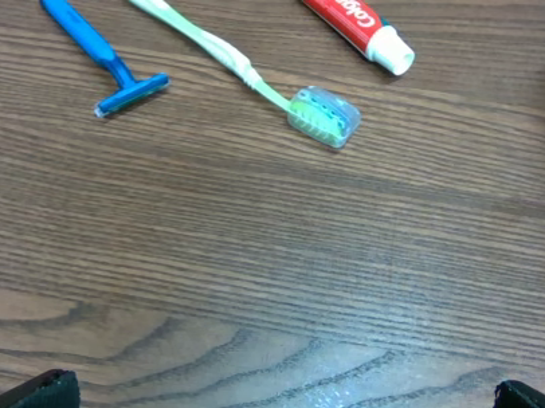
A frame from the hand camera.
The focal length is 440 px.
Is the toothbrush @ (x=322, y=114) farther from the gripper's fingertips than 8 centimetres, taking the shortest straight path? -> yes
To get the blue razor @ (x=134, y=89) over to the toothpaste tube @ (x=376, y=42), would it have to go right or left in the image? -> right
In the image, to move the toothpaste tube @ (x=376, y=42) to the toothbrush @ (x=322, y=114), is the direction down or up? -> down
